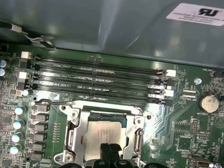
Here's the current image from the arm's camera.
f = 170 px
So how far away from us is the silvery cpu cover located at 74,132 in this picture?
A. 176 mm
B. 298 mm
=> A. 176 mm
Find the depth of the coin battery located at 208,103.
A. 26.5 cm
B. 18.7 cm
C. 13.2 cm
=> B. 18.7 cm
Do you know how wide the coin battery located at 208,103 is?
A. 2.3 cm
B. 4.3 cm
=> A. 2.3 cm
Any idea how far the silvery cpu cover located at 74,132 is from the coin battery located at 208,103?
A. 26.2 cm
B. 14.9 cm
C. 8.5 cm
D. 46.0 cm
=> B. 14.9 cm
